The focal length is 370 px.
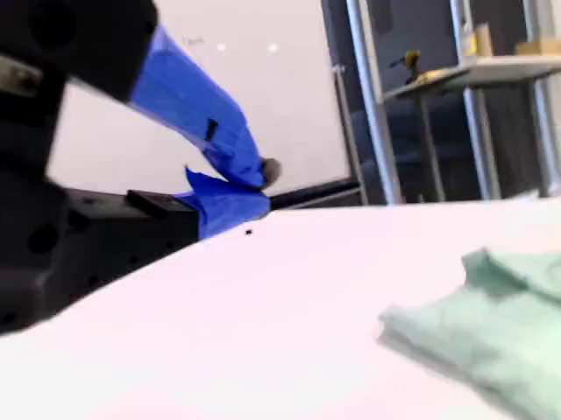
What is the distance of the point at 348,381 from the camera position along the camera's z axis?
0.16 m

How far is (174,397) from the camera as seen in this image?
18.0 cm

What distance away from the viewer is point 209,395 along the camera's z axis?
175 mm

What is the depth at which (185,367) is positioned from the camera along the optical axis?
0.21 metres

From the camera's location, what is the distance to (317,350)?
19.3 cm

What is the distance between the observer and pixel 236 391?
0.567 ft

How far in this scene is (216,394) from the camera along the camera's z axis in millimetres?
175

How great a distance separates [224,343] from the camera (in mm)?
224
